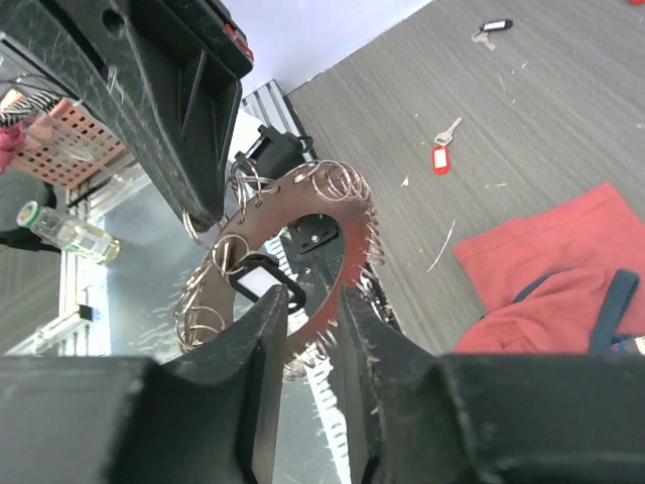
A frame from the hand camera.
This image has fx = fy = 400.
**Question:** How far away does the point at column 405, row 303 sit from the point where this was shot (inches)? A rough figure will do.
**Answer:** 20 inches

**Question:** Quick one: depth of the point at column 474, row 189 (inches)? A rough figure will do.
**Answer:** 21 inches

**Question:** I need to know which of the point at column 571, row 108 and the point at column 161, row 145 is farther from the camera.
**Answer:** the point at column 571, row 108

**Question:** Need depth of the point at column 268, row 64 from the camera. I need it in inches. A rough figure will do.
**Answer:** 31 inches

**Question:** Tell me the distance from the viewpoint to the point at column 40, row 308. I need it in inches. A rough figure will do.
**Answer:** 84 inches

**Question:** Camera-to-point at column 472, row 291 range (inches)? A rough figure will do.
**Answer:** 19 inches

**Question:** how far between the point at column 405, row 303 and the point at column 474, row 189
I need it in inches. A rough figure will do.
**Answer:** 7 inches

